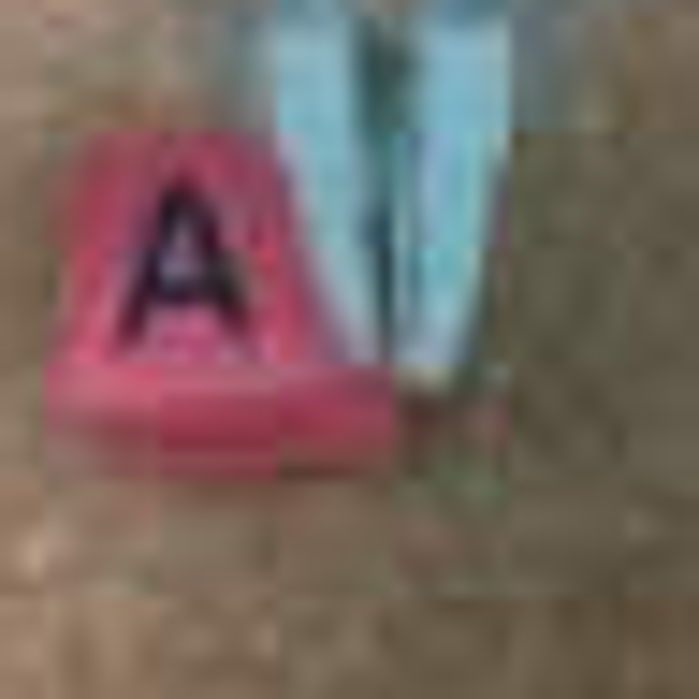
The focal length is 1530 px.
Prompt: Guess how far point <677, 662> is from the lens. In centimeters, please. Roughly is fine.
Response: 20 cm

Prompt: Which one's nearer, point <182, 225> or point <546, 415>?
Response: Point <182, 225>

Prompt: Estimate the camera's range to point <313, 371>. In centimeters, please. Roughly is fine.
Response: 22 cm

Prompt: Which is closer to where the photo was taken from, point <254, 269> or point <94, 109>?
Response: Point <254, 269>

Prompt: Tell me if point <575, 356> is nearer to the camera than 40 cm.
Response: Yep

